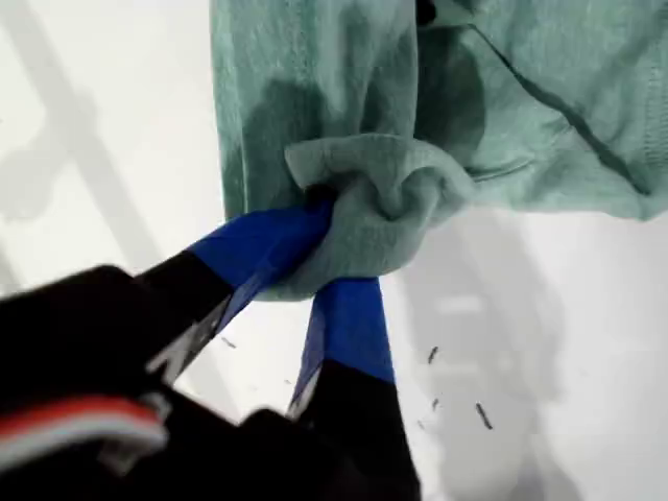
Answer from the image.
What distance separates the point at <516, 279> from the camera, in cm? 21.7 centimeters
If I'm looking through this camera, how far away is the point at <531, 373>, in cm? 23.6 centimeters
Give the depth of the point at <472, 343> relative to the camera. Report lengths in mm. 244 millimeters
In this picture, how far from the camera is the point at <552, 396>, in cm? 23.7 centimeters
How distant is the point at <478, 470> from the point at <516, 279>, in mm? 128 millimeters
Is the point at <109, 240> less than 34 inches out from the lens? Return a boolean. True
